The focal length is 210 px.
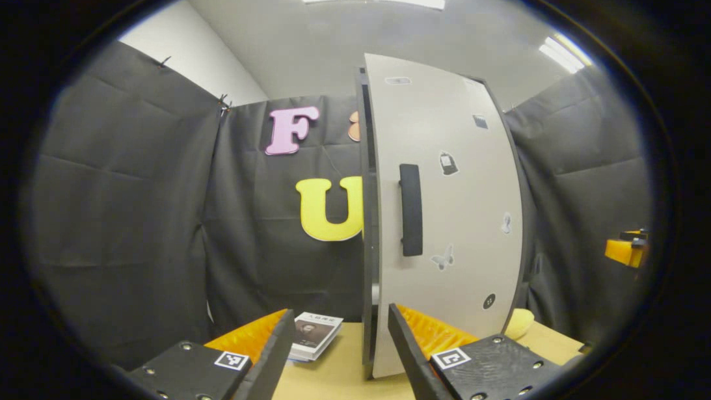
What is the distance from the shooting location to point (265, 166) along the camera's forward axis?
2.103ft

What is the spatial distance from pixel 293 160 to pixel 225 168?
10.31 inches

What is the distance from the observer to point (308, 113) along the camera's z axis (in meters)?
0.682

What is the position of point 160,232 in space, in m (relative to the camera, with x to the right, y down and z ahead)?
(-0.643, 0.114, 0.458)

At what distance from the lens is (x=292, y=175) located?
2.094 ft

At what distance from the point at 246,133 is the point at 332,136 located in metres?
0.330

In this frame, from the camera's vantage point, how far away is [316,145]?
653 millimetres

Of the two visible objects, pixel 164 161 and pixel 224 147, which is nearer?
pixel 164 161

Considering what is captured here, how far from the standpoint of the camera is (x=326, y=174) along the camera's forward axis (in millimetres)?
641

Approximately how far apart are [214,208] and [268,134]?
1.195 feet

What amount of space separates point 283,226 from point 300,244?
0.084 metres

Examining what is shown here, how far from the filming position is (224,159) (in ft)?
2.097

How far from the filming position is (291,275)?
59.1cm

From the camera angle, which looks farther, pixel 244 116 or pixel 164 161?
pixel 244 116

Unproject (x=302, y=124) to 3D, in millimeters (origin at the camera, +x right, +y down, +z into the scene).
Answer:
(-183, -305, 675)

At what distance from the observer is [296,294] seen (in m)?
0.587
